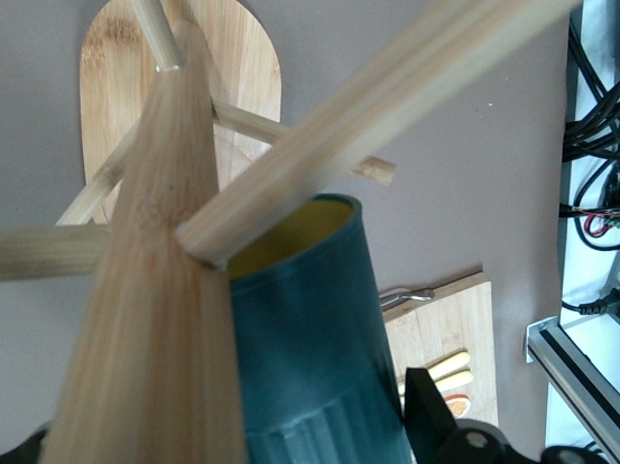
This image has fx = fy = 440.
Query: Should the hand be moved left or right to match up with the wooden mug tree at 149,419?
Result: left
